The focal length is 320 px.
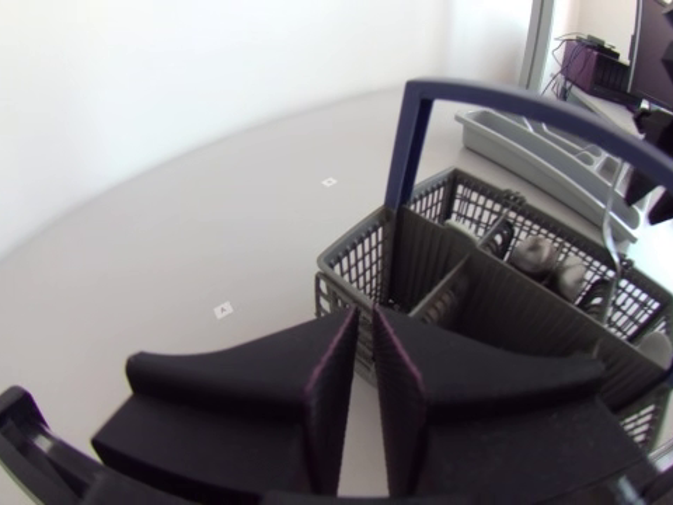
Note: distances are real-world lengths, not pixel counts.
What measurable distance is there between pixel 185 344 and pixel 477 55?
3.757ft

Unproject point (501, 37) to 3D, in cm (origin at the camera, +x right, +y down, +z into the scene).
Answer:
(60.1, -79.6, 86.4)

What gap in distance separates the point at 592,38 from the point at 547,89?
14.19 inches

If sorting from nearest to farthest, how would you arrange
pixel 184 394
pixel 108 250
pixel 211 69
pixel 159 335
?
pixel 184 394 < pixel 159 335 < pixel 108 250 < pixel 211 69

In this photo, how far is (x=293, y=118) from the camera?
2.023 feet

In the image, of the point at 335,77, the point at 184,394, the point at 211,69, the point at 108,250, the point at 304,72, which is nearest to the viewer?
the point at 184,394

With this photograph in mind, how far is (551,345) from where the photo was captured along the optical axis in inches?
6.21

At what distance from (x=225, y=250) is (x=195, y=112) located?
33.2cm

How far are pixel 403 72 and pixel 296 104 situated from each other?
33.1 centimetres

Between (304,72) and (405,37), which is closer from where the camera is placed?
(304,72)

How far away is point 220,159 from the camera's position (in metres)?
0.512

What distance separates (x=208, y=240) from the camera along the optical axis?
14.56 inches

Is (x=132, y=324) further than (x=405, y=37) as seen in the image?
No

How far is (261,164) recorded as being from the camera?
1.597ft

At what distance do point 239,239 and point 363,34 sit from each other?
56.9 cm

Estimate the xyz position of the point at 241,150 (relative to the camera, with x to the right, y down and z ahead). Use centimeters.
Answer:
(-17.1, -17.7, 52.9)

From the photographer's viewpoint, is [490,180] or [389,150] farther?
[389,150]

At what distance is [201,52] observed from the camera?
0.450 m

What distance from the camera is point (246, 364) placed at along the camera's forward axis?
50 millimetres

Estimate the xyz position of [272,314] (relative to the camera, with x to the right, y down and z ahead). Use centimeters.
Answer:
(-6.1, 5.9, 29.4)

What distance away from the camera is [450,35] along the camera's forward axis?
2.445 ft

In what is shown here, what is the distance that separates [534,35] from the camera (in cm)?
62.6

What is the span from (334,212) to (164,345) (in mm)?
252
